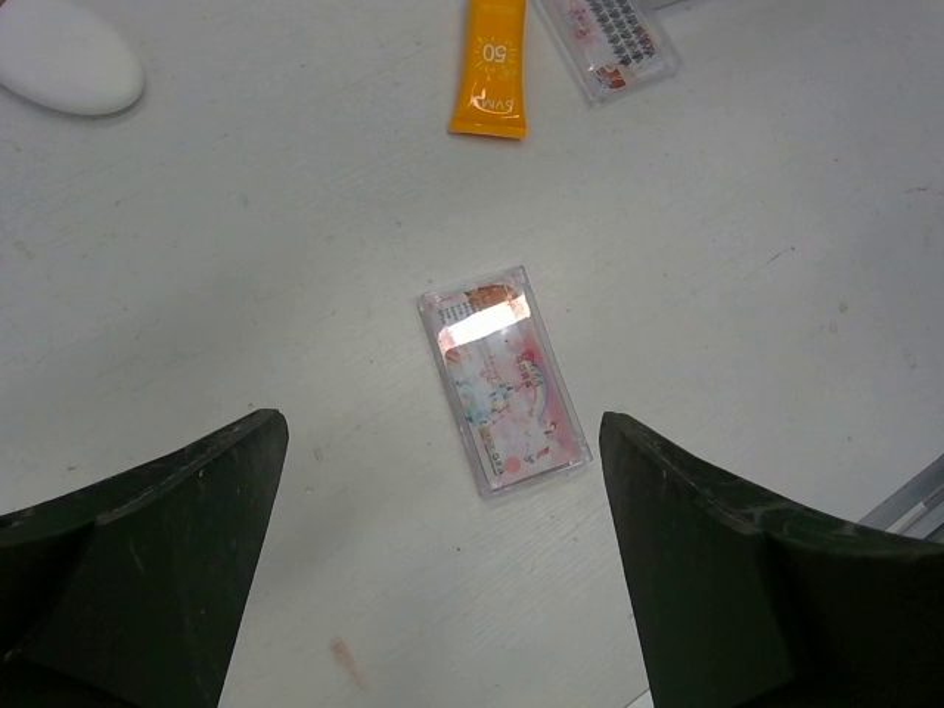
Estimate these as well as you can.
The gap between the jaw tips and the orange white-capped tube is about 25.6 cm.
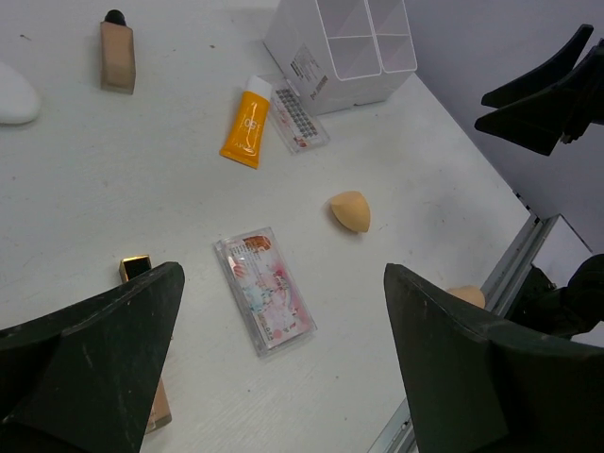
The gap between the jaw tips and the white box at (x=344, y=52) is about 44.4 cm.
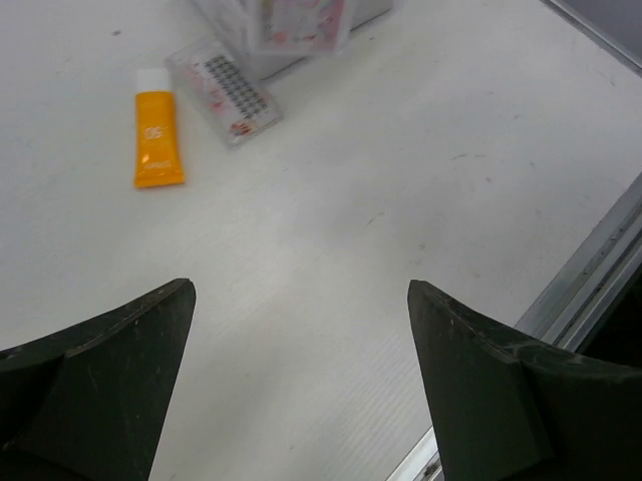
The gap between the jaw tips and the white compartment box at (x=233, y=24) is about 31.3 cm.
